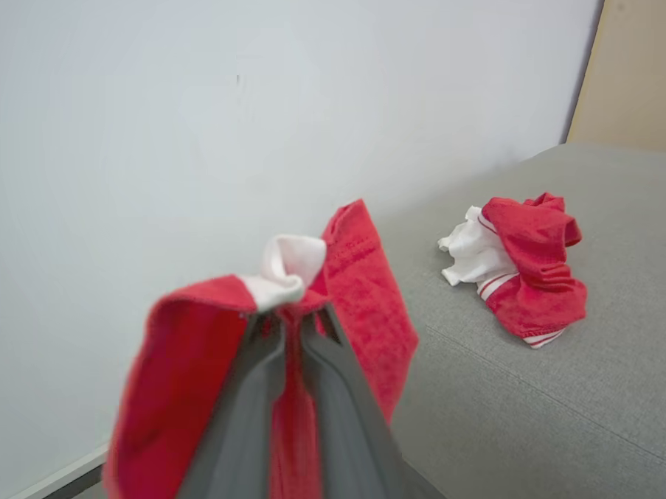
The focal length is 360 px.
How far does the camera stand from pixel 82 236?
0.43m

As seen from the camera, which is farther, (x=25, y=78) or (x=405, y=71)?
(x=405, y=71)

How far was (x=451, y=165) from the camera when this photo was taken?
3.348 feet

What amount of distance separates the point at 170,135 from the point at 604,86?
4.719ft

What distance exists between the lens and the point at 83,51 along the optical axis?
0.37 meters

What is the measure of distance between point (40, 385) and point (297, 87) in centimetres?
60.4

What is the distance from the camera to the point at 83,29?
364 mm

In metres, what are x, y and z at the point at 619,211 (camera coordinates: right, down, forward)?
(0.473, -0.063, 0.649)

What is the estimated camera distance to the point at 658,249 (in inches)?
21.54

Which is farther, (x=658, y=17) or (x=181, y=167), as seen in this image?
(x=658, y=17)

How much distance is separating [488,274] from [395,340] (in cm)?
38.7

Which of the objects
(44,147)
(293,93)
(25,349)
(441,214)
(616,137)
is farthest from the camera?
(616,137)

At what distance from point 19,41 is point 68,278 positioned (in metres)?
0.28

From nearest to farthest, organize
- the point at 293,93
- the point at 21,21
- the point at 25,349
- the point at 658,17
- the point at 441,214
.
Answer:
the point at 21,21
the point at 25,349
the point at 293,93
the point at 441,214
the point at 658,17

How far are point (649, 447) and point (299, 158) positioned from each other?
1.895 feet

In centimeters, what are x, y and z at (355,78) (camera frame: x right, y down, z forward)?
(3.9, -31.3, 67.6)

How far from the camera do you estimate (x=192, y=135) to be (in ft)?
1.62

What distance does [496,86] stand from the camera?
102.6 cm

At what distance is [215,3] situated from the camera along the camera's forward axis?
0.46 meters

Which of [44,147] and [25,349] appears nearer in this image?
[44,147]

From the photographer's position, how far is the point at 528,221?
1.461 ft

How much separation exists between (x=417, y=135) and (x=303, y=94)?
35.0cm

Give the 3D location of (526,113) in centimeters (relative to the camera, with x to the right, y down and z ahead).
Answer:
(60.7, -43.2, 122.3)
